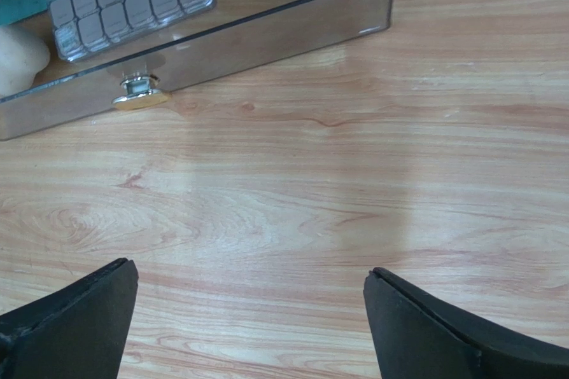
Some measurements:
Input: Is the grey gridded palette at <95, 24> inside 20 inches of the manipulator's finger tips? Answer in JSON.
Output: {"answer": true}
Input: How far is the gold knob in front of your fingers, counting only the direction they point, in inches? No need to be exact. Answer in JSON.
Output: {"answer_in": 7}
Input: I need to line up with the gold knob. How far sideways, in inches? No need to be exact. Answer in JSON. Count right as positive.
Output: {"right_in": -3}
